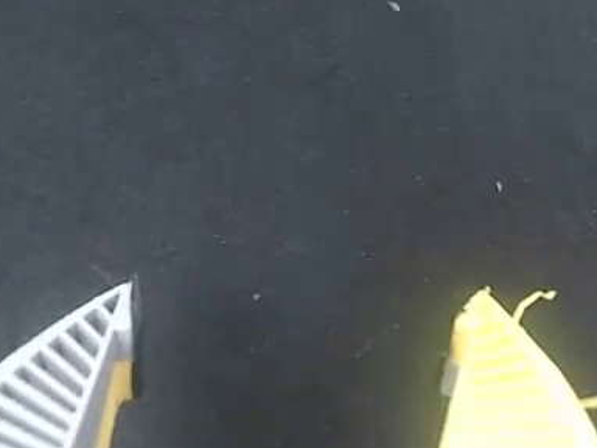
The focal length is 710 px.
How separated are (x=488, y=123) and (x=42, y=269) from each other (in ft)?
0.461

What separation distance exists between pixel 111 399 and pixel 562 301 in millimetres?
148

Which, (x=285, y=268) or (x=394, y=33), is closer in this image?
(x=285, y=268)

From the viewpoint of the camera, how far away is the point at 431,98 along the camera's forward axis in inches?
8.82

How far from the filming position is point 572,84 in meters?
0.242

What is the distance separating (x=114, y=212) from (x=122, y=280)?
1.9cm

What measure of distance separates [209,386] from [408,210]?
7.6 cm

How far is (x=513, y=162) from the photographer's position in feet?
0.736

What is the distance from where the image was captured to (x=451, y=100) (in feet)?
0.741

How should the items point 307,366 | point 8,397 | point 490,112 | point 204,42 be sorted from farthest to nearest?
point 490,112 → point 204,42 → point 307,366 → point 8,397

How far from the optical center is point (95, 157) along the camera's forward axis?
0.186 metres

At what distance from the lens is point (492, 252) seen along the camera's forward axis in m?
0.211

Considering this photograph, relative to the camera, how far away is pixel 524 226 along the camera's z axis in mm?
218

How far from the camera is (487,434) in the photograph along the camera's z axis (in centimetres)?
9.8

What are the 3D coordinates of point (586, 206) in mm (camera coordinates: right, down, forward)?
(86, -6, 227)

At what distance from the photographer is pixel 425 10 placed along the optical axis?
9.30 inches

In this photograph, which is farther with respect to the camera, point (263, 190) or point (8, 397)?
point (263, 190)

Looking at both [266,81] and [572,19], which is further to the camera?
[572,19]

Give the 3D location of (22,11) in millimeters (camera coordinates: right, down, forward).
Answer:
(-79, -61, 195)

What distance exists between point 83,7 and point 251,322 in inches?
4.10

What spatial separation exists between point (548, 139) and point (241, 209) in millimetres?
102

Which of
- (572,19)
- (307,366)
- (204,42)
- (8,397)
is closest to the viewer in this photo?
(8,397)

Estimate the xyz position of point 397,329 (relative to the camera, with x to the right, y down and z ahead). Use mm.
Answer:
(26, 28, 195)
